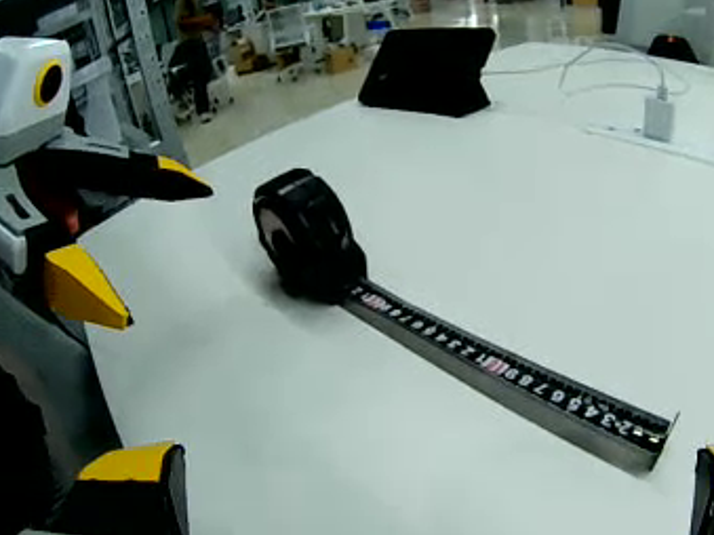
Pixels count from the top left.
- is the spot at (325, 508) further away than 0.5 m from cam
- No.
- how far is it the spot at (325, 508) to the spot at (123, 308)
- 0.132 m.
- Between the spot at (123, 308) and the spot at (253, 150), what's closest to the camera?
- The spot at (123, 308).
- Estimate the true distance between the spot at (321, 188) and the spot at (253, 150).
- 0.373 m.
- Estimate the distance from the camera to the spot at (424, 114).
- 0.613 m.
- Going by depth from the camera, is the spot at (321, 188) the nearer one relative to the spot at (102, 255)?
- Yes.
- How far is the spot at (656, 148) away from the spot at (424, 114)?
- 0.328 m.
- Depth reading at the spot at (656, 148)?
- 0.414 m.
